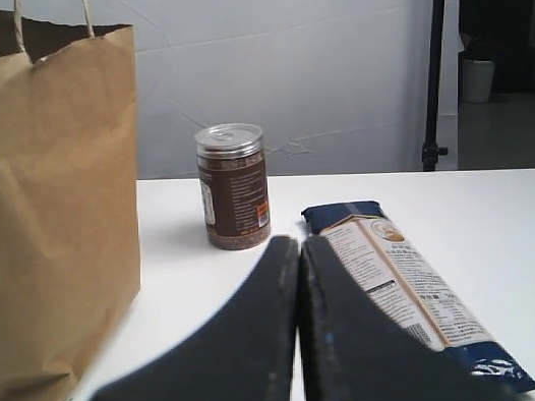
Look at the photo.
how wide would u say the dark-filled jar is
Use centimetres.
roughly 7.0 cm

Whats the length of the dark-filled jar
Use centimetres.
roughly 13.6 cm

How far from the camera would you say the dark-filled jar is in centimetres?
roughly 50.5 cm

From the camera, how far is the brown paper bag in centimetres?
roughly 32.9 cm

